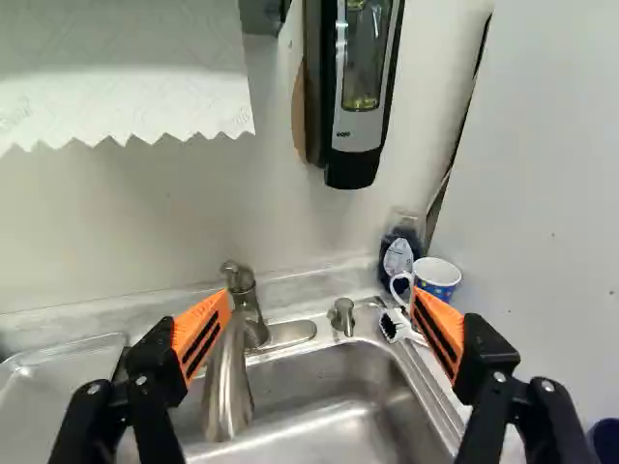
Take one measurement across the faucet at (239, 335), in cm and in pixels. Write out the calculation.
Real size ≈ 23.4 cm
Endpoints: (224, 440), (249, 268)
Size in pixels = √((249 - 224)² + (440 - 268)²) = 174 px
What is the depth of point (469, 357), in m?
0.112
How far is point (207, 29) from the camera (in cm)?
17.9
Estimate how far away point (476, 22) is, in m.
0.377
